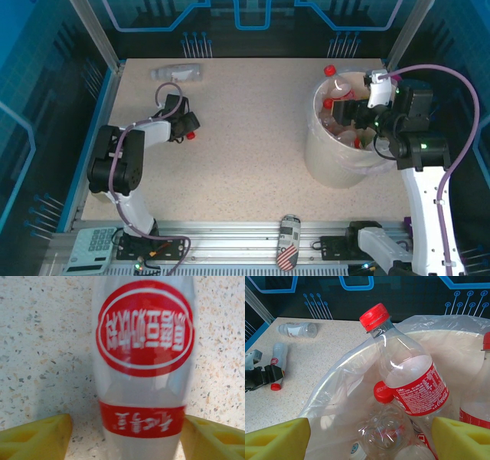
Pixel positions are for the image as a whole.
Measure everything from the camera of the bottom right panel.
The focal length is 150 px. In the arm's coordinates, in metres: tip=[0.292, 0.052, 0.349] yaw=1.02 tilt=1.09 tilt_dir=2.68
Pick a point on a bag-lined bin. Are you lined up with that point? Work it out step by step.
Bag-lined bin: at (459, 349)
Spot straight below the gripper: (386, 450)
Offset right in the image ≈ 0.104 m
Offset up in the image ≈ 0.102 m
Image right, in the arm's axes = (cos(yaw), sin(yaw)) = (cos(1.02), sin(1.02)) = (0.523, 0.852)
Image up, in the arm's axes = (-sin(yaw), cos(yaw)) = (-0.852, 0.523)
Move = offset right × image right + offset up × image up = 0.104 × (0.523, 0.852) + 0.102 × (-0.852, 0.523) = (-0.033, 0.142) m
Goal = tip + move = (0.292, 0.052) + (-0.033, 0.142) = (0.259, 0.194) m
Length of the move = √((-0.033)² + 0.142²) = 0.146 m
Lined up (within 0.02 m)? 0.146 ≥ 0.02, so no
